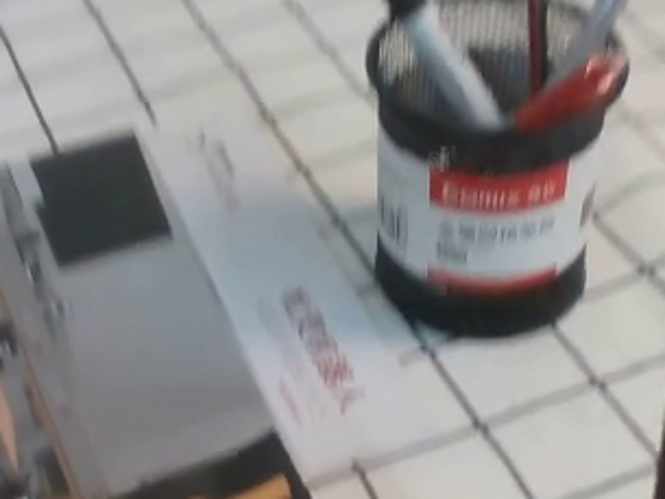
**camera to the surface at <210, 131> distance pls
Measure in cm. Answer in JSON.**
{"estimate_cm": 62.8}

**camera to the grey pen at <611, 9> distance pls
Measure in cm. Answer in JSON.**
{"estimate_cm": 45.8}

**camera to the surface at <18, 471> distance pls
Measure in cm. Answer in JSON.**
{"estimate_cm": 47.6}

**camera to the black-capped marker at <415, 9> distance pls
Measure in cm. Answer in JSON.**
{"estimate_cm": 44.5}

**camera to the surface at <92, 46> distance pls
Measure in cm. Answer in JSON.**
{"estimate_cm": 68.6}

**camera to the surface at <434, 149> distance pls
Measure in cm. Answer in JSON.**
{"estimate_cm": 46.4}

